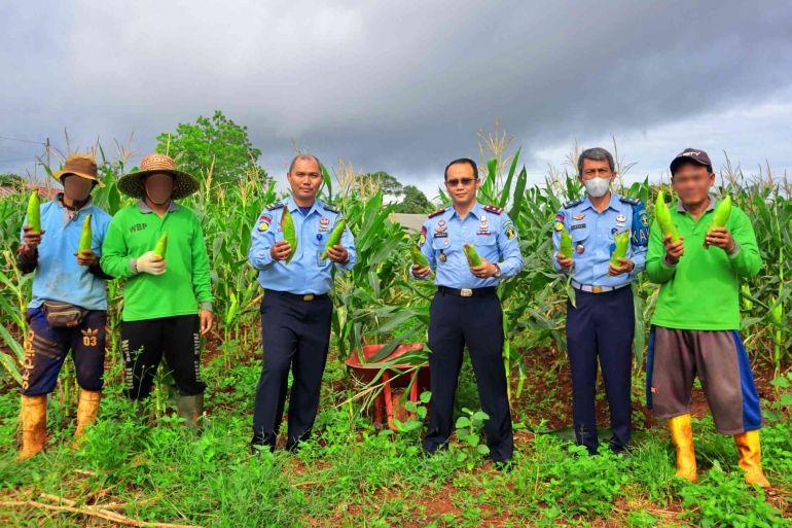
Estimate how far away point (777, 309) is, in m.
4.535
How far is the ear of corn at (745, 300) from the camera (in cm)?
482.0
